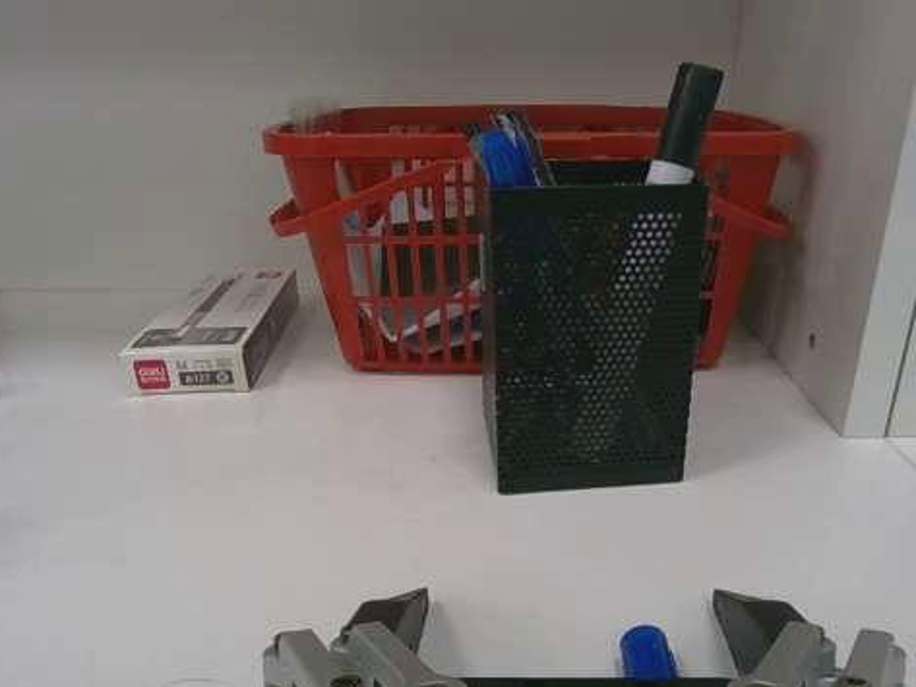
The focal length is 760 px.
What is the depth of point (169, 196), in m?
0.497
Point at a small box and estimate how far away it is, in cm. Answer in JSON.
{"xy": [210, 329], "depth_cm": 38.0}
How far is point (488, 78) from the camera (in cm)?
47.0
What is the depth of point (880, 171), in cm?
28.7
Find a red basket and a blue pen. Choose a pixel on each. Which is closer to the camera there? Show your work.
Red basket: at (409, 202), depth ~ 32.6 cm
Blue pen: at (645, 649), depth ~ 19.1 cm
Comparison: 19.1 < 32.6
Answer: blue pen
